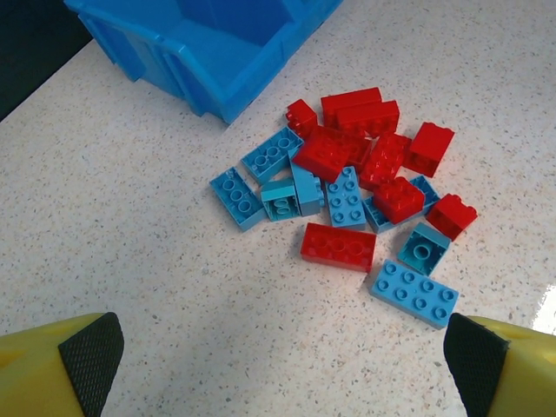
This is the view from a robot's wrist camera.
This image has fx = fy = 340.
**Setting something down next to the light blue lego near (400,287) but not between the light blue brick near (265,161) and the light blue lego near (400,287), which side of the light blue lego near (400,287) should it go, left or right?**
right

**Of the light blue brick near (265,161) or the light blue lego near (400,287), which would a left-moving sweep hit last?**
the light blue brick

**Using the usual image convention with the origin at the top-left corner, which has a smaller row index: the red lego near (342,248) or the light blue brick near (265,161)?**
the light blue brick

